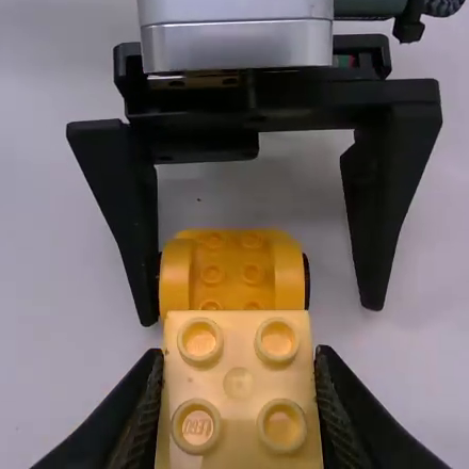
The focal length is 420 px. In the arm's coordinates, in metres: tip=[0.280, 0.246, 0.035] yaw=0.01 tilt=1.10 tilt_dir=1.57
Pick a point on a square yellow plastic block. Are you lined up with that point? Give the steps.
Square yellow plastic block: pixel (239, 393)
Spot straight below the gripper: (242, 371)
Error right in the picture ≈ -0.001 m
Error up in the picture ≈ -0.006 m
Picture right, in the arm's axes = (cos(yaw), sin(yaw)) = (cos(0.01), sin(0.01)) = (1.000, 0.010)
Picture up, in the arm's axes = (-sin(yaw), cos(yaw)) = (-0.010, 1.000)
Move = error right × picture right + error up × picture up = -0.001 × (1.000, 0.010) + (-0.006) × (-0.010, 1.000) = (-0.001, -0.006) m
Target = tip + move = (0.280, 0.246) + (-0.001, -0.006) = (0.279, 0.240) m
Length of the move = √((-0.001)² + (-0.006)²) = 0.006 m
Lined up (within 0.02 m)? 0.006 < 0.02, so yes
